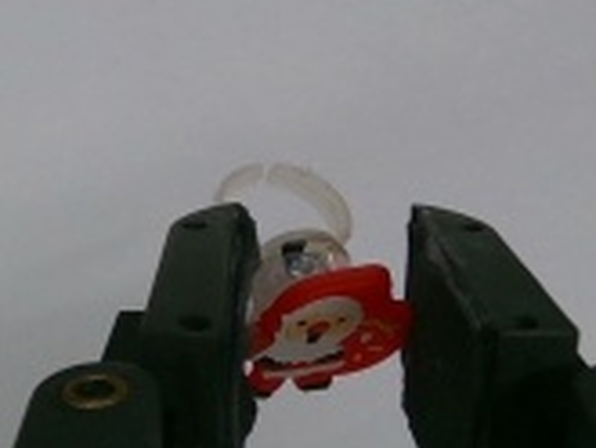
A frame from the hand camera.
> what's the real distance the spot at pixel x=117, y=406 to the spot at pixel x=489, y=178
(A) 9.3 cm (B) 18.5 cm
B
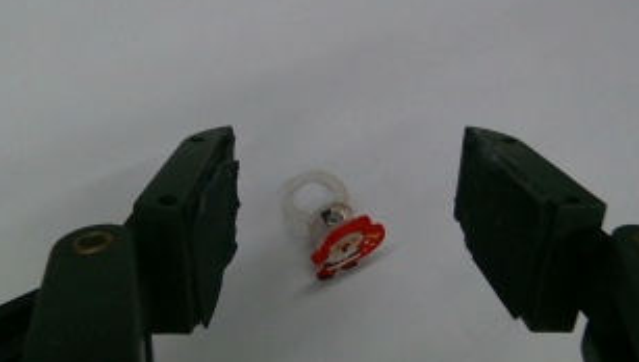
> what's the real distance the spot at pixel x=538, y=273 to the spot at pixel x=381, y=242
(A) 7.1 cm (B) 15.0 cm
A
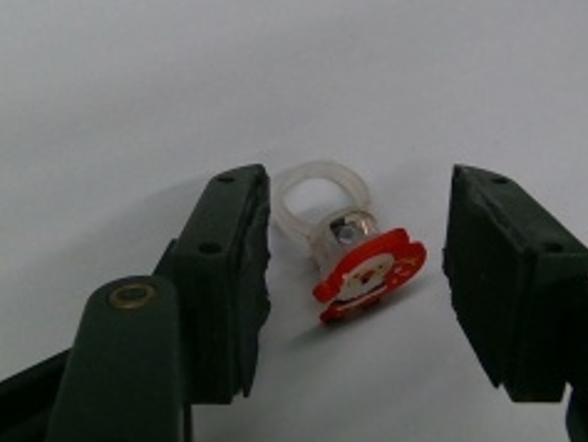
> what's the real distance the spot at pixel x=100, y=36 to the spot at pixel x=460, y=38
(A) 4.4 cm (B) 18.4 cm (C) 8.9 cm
C
